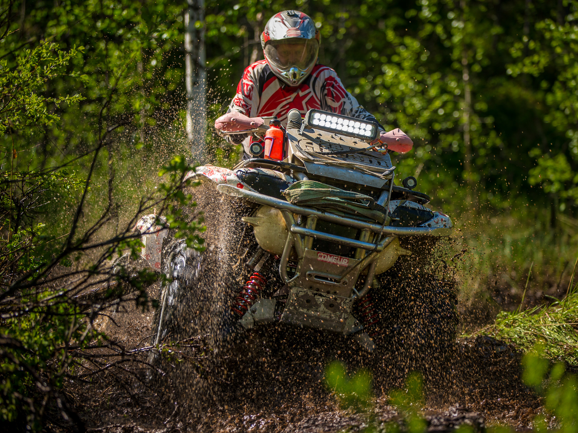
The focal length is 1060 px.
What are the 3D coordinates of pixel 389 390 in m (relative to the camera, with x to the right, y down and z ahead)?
(0.64, 1.12, 6.77)

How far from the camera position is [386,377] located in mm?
7137

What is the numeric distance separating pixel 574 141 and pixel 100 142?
1621cm

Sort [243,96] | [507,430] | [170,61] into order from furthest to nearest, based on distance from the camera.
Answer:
[170,61] > [243,96] > [507,430]

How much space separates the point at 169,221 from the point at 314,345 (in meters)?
2.86

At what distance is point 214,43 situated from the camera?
27338 mm

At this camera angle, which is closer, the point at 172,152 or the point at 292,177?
the point at 292,177

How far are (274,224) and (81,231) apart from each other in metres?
6.00

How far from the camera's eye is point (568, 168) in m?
20.8

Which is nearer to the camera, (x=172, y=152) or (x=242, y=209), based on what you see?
(x=242, y=209)

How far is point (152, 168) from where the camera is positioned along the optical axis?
12.9 meters

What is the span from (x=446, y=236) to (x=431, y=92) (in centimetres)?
1822

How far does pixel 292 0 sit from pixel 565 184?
7711 millimetres

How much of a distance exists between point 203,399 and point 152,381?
1.32ft

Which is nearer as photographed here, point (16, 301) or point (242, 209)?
point (16, 301)

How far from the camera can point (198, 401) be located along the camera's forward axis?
6218 millimetres

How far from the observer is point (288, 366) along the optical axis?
7.13 m

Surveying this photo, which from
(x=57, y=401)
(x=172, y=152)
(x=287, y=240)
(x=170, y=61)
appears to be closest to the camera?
(x=57, y=401)

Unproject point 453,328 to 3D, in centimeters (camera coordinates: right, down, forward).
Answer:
(117, 80, 750)

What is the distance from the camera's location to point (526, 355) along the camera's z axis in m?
8.22

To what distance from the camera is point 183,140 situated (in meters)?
15.7

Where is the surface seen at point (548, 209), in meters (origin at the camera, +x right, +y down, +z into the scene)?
(4.29, -0.12, 17.43)

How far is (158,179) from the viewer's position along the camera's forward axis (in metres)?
10.9
